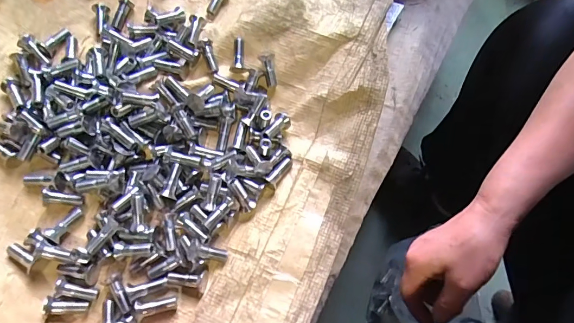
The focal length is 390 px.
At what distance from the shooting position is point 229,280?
1.167ft

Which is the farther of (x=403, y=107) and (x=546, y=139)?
(x=403, y=107)

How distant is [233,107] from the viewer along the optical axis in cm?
41.0

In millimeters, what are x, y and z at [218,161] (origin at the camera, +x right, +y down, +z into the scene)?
(-69, 0, 392)

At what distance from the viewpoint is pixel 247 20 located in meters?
0.43

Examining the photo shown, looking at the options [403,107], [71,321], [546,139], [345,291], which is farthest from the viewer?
[345,291]

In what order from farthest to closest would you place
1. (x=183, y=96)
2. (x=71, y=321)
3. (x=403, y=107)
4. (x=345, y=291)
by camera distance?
(x=345, y=291) → (x=403, y=107) → (x=183, y=96) → (x=71, y=321)

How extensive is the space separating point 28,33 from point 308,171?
34.8cm

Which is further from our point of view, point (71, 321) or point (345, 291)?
point (345, 291)

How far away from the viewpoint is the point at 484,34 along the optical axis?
2.865ft

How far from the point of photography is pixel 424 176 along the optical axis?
0.65 m

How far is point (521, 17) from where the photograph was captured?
0.39 metres

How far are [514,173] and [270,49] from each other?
0.27 metres

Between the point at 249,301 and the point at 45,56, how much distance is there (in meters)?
0.34

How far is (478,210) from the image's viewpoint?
0.32m

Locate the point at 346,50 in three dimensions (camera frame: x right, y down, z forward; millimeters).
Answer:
(63, -117, 407)

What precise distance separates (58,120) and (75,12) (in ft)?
0.50

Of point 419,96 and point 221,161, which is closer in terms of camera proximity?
point 221,161

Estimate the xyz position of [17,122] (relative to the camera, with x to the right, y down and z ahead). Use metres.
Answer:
(-0.267, -0.038, 0.386)

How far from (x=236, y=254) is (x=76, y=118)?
0.684 ft

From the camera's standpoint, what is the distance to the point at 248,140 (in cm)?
41.3

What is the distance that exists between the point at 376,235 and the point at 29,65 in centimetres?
55.5

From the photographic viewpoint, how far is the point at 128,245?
1.191 ft
